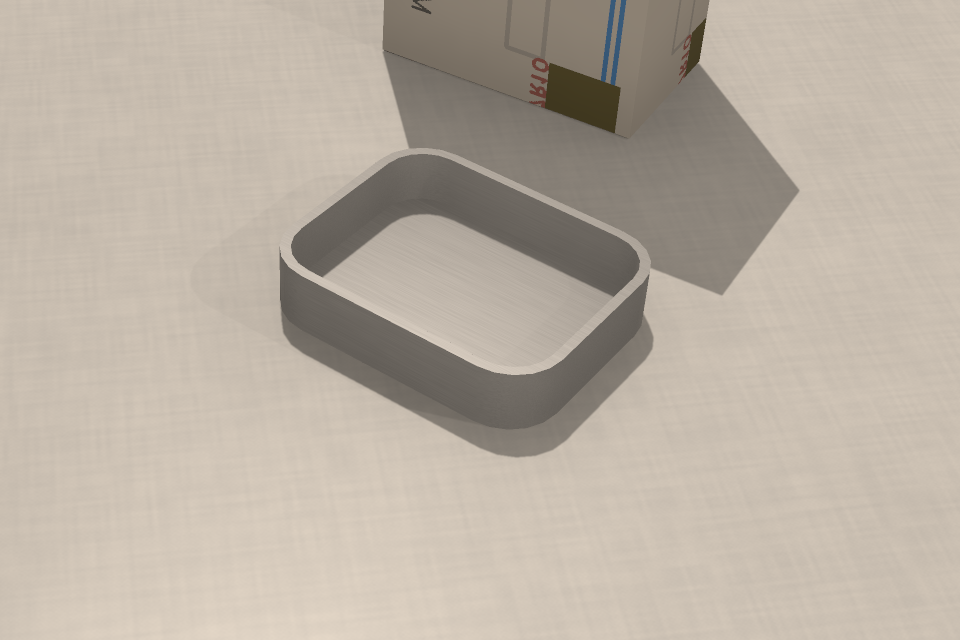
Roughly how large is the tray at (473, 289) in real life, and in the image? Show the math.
Real size ≈ 9.7 cm
Edge pixels: (314, 209), (611, 358)
Size in pixels = √((611 - 314)² + (358 - 209)²) = 332 px
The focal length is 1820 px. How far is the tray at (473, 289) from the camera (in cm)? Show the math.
Distance = focal length · real size / size in pixels = 1820 · 9.7 / 332 = 53.2 cm
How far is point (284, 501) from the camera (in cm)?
47.0
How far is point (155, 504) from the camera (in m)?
0.466
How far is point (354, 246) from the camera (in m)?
0.547
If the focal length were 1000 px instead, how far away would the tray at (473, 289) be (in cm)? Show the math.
Distance = focal length · real size / size in pixels = 1000 · 9.7 / 332 = 29.2 cm
